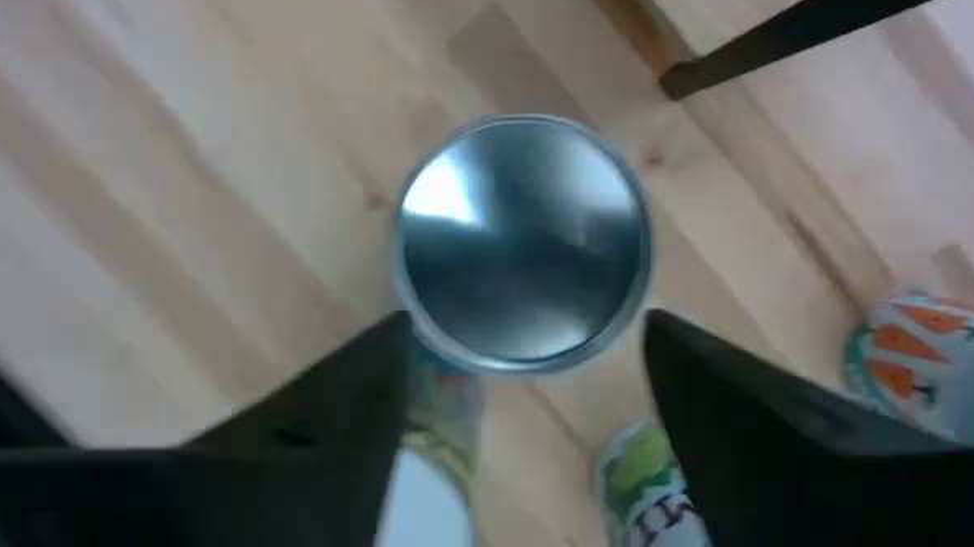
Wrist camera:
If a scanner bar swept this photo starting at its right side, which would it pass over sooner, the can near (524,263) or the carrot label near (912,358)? the carrot label
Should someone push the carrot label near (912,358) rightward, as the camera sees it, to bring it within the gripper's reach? no
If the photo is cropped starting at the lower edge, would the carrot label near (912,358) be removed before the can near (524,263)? yes
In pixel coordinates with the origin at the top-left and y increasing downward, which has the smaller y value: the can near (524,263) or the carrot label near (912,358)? the can
